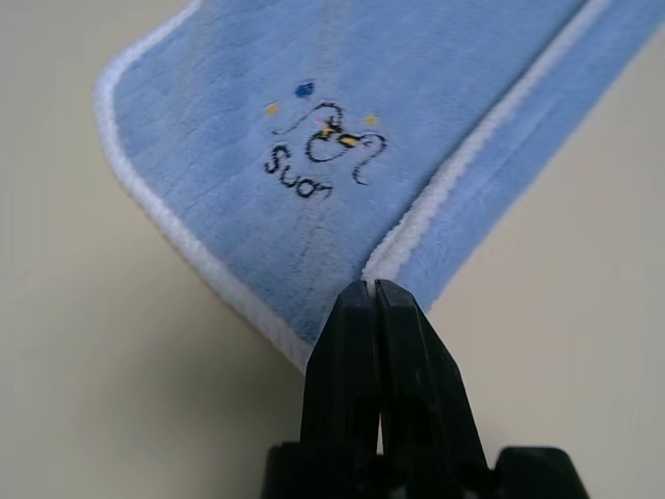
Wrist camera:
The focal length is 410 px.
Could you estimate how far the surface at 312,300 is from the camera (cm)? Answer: 14.0 centimetres
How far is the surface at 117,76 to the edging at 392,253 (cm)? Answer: 14.8 centimetres
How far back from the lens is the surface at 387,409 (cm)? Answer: 7.9 centimetres
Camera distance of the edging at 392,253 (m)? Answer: 0.140 metres
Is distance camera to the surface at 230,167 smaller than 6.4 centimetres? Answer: no
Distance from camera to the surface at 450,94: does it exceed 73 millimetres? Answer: yes
